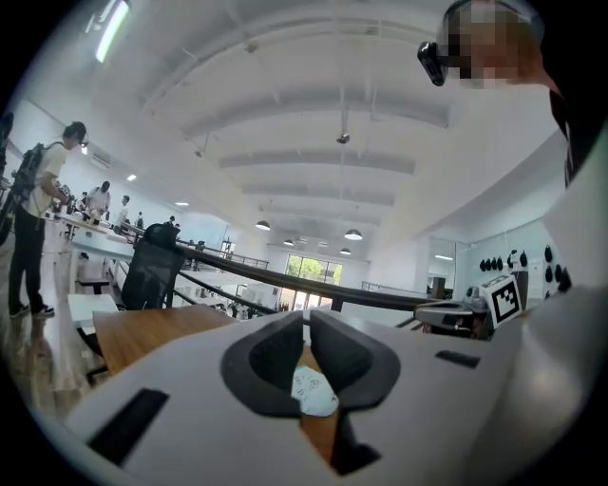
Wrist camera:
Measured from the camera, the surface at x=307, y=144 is 291.6 centimeters away.
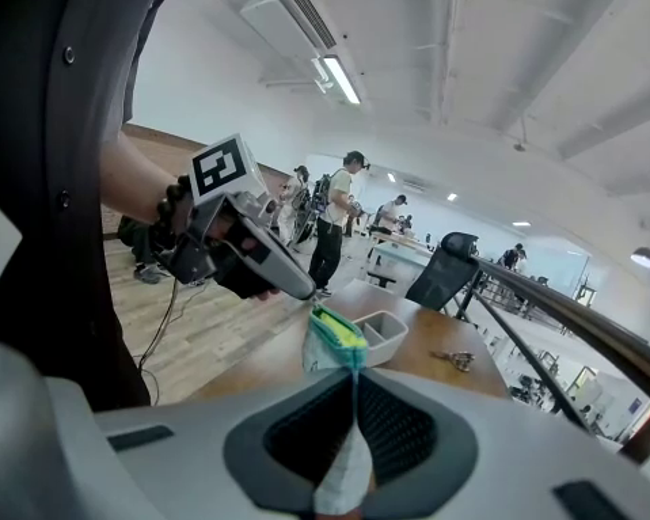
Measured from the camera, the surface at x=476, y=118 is 269.0 centimeters away.
